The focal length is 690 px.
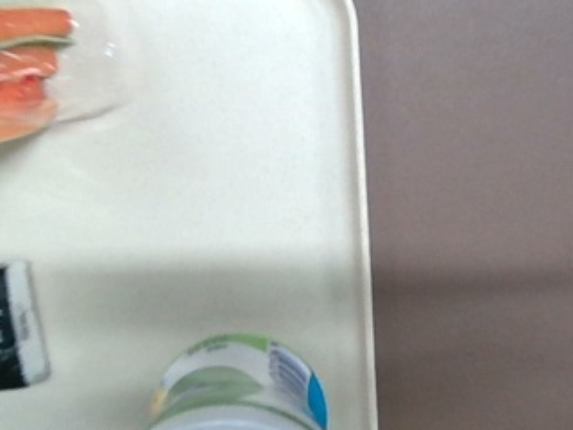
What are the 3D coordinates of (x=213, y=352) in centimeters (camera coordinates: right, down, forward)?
(-2.1, 4.0, 20.2)

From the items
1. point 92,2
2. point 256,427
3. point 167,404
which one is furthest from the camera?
point 92,2

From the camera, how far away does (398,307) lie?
0.313 m

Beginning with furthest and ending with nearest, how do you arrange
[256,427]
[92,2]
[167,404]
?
[92,2] > [167,404] > [256,427]

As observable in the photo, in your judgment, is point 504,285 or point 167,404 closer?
point 167,404

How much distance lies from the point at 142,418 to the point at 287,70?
0.567 feet

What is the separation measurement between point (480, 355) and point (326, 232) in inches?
3.60

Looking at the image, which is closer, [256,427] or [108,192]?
[256,427]

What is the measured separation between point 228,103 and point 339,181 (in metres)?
0.059

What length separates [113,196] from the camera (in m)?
0.308

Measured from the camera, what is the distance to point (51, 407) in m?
0.321

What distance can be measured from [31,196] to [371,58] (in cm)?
16.3

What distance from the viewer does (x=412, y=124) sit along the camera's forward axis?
304mm

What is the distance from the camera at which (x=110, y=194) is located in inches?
12.14

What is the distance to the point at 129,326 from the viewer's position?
315mm

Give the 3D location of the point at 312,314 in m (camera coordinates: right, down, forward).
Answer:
(0.012, 0.045, 0.312)

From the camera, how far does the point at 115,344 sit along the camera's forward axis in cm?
31.7

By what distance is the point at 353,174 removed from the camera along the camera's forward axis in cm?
30.4

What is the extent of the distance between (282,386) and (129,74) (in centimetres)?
17.7

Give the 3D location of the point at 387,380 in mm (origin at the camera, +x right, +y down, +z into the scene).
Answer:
(47, 77, 318)

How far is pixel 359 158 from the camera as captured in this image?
0.298m

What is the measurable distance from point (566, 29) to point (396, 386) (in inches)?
6.87

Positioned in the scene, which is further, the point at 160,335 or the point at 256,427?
the point at 160,335
